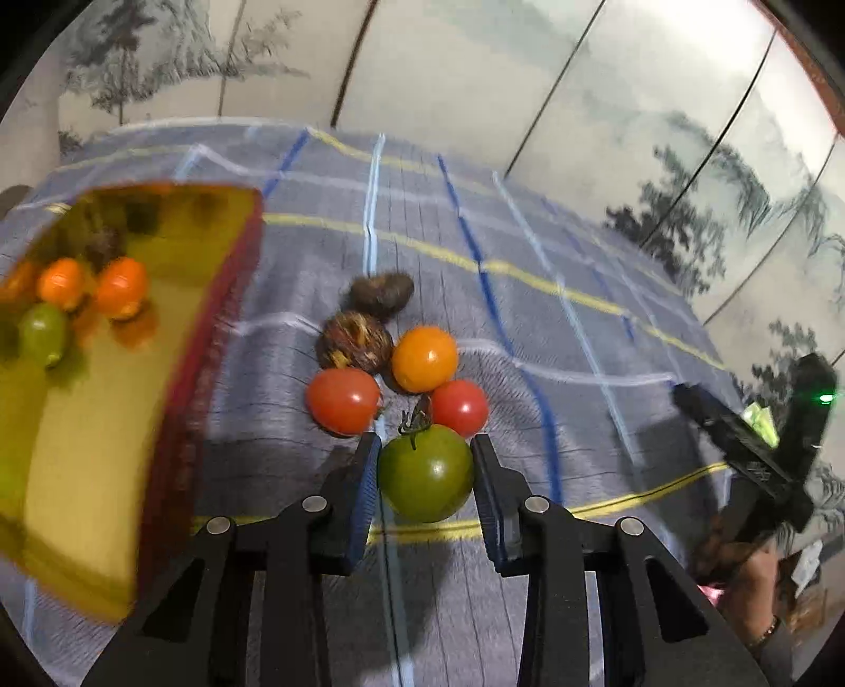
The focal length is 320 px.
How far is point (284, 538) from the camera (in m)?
0.060
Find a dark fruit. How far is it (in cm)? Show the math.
Location: (353, 340)
Edge pixels: (319, 337), (392, 345)
Size in the image = √((392 - 319)² + (345 - 337)²) = 73 px
True size ≈ 3.9 cm
Depth = focal length · true size / size in the image = 320 · 3.9 / 73 = 17.1 cm
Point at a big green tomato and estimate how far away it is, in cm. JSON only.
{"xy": [423, 483], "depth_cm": 10.0}
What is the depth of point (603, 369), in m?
0.262
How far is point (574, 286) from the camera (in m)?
0.339
